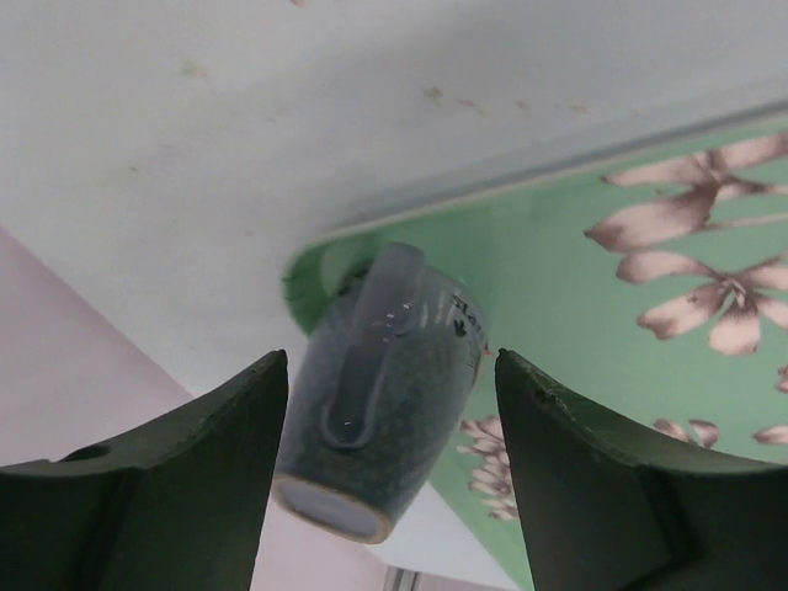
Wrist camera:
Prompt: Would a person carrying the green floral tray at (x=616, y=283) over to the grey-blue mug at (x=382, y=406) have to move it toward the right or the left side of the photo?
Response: Left

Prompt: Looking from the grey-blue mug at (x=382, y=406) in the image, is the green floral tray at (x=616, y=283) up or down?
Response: Up

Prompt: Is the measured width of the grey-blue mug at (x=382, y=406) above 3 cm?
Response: Yes

